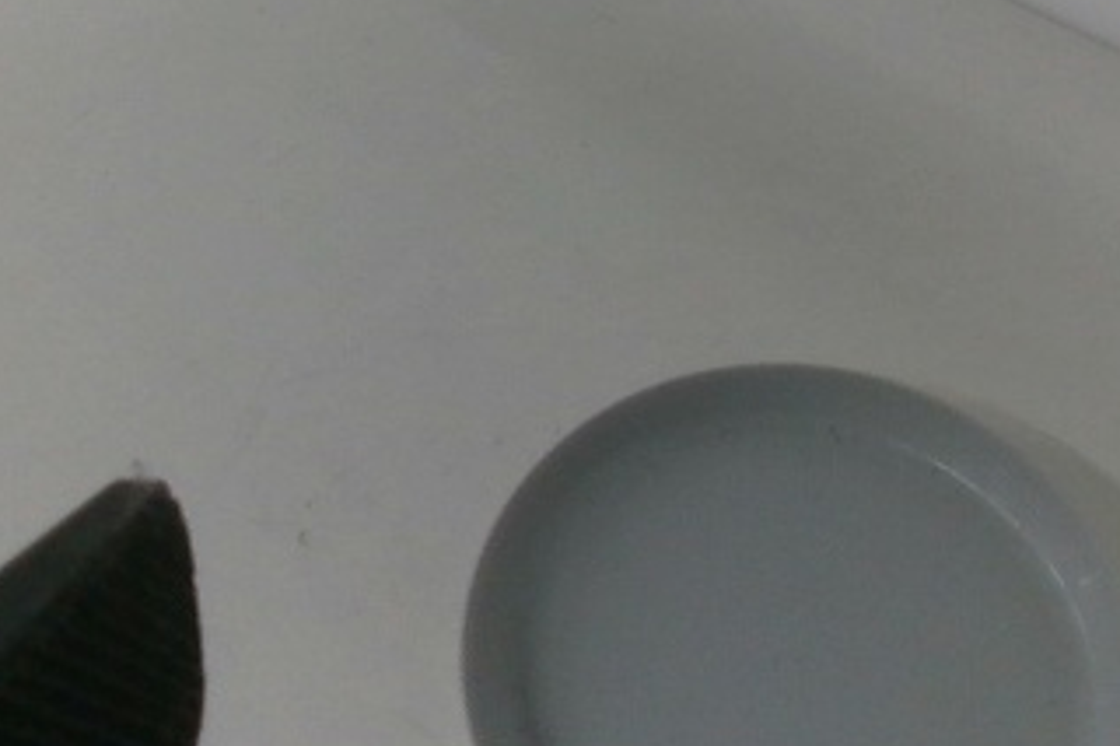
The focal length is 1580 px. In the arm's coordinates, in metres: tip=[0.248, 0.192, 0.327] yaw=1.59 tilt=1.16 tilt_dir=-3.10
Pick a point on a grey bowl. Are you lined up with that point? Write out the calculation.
Grey bowl: pixel (803, 607)
Where the gripper would land, going straight down: below the picture
Error right in the picture ≈ 0.045 m
Error up in the picture ≈ 0.196 m
Picture right, in the arm's axes = (cos(yaw), sin(yaw)) = (cos(1.59), sin(1.59)) = (-0.019, 1.000)
Picture up, in the arm's axes = (-sin(yaw), cos(yaw)) = (-1.000, -0.019)
Move = error right × picture right + error up × picture up = 0.045 × (-0.019, 1.000) + 0.196 × (-1.000, -0.019) = (-0.197, 0.041) m
Goal = tip + move = (0.248, 0.192) + (-0.197, 0.041) = (0.051, 0.233) m
Length of the move = √((-0.197)² + 0.041²) = 0.201 m
Lined up (within 0.02 m)? 0.201 ≥ 0.02, so no
